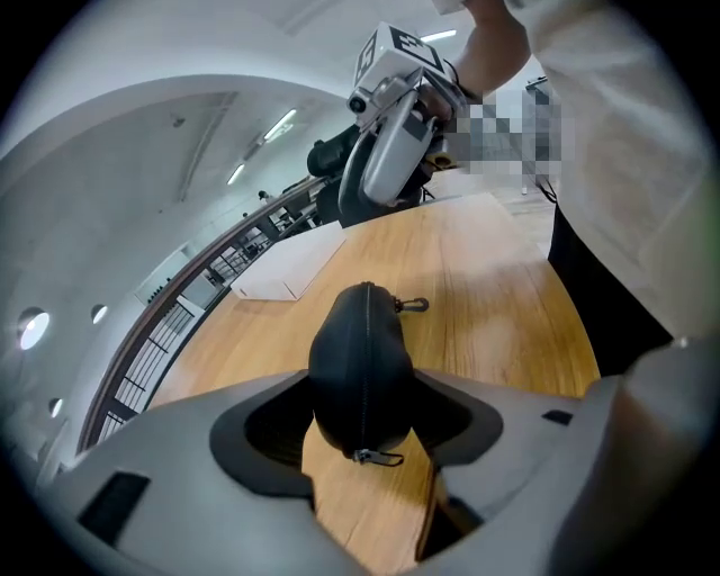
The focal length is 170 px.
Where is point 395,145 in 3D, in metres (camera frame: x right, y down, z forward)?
(0.025, -0.095, 0.093)

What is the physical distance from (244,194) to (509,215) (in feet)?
21.23

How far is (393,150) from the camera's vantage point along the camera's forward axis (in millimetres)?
95

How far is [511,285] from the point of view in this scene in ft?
0.51

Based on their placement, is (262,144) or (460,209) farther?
(262,144)

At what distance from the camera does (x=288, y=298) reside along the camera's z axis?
1.098ft

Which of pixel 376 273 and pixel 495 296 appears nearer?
pixel 495 296

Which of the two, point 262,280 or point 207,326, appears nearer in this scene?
point 262,280

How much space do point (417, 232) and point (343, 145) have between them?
21.27 inches

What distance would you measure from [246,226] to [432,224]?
98.8 centimetres

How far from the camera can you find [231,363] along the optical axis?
0.27 m

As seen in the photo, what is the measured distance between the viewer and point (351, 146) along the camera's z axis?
55.6 cm

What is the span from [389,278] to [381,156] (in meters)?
0.18

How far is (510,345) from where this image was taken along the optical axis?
0.382ft

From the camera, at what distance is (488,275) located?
18.1 cm

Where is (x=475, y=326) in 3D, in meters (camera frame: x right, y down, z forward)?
(0.115, 0.039, 0.146)

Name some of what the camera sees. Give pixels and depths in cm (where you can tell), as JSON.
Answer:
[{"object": "case", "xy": [360, 361]}, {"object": "small clip", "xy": [411, 304], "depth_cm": 20.4}]

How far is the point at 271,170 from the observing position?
407.6 centimetres
